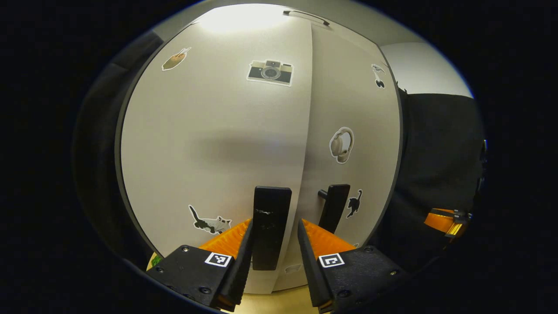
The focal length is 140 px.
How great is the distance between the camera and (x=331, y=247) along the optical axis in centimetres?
8.2

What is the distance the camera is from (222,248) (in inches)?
3.04

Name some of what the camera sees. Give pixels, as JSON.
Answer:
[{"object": "shoe cabinet", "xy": [227, 144]}]
